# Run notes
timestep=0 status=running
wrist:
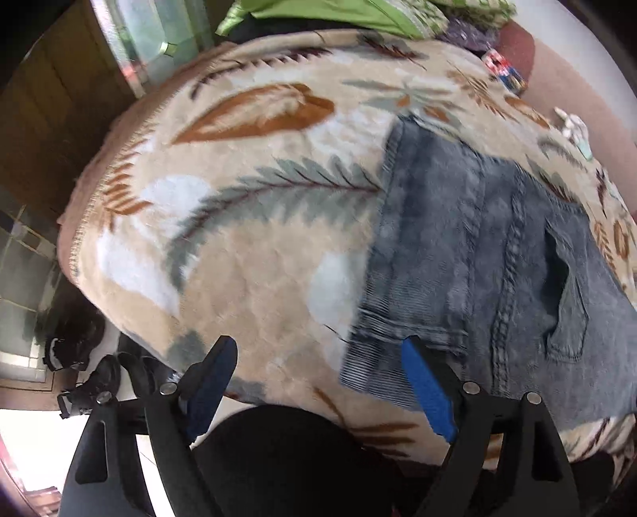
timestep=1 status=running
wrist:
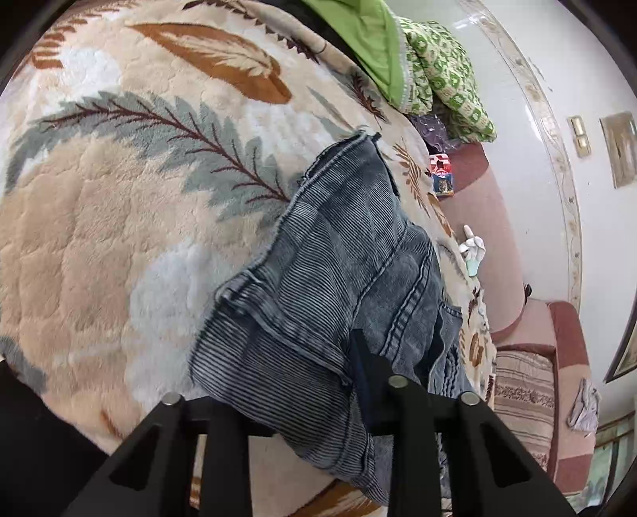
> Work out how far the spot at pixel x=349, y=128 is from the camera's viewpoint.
~26.2 cm
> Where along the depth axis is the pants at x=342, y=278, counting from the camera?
~11.2 cm
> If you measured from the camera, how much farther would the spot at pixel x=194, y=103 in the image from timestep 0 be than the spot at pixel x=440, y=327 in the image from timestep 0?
~9.4 cm
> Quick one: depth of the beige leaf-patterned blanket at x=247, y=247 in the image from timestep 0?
~15.5 cm
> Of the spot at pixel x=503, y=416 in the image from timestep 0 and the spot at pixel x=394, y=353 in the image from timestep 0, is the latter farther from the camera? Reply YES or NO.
YES
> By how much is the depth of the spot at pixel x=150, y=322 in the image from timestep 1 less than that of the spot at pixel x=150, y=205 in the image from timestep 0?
8.8 cm
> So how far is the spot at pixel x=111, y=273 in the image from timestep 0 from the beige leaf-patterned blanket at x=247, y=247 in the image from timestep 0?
~13.9 cm
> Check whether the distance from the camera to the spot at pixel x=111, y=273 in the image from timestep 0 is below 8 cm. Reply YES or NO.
NO
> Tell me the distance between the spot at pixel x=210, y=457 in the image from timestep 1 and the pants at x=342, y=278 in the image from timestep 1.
~8.9 cm
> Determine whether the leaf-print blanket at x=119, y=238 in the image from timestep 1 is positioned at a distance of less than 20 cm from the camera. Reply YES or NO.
YES
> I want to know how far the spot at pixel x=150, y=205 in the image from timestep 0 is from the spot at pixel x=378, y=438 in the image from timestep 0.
~25.5 cm
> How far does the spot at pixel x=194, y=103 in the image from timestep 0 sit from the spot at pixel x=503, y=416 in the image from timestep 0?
~35.5 cm
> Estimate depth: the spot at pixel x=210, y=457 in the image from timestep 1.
~4.5 cm
